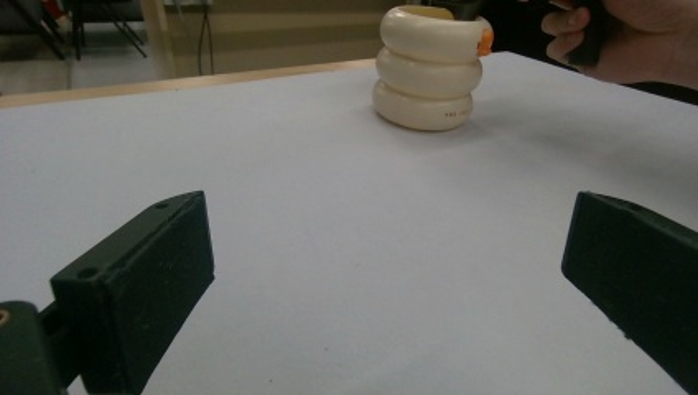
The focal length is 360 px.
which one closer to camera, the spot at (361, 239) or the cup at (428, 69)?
The spot at (361, 239)

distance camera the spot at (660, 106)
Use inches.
About 18.7 in

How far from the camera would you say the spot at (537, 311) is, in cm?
About 18.2 cm

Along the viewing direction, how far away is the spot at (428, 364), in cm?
About 15.5 cm

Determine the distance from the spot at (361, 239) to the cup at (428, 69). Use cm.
About 18.0 cm

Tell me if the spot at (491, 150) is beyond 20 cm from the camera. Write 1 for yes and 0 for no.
1

